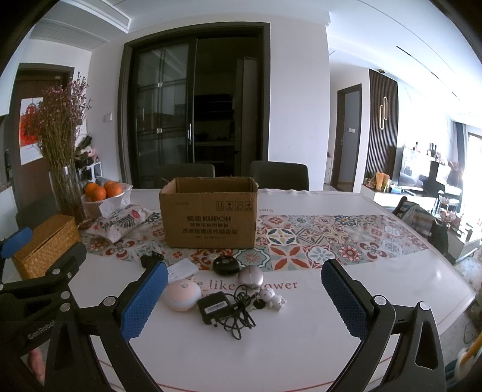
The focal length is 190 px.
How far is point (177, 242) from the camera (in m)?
0.447
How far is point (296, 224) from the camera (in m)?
0.598
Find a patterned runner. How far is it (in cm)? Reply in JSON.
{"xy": [331, 238], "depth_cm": 51.8}
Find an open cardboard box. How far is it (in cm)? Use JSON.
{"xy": [209, 211], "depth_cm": 41.4}
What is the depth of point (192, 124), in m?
1.650
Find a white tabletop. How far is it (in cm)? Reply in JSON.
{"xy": [301, 346], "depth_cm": 22.2}
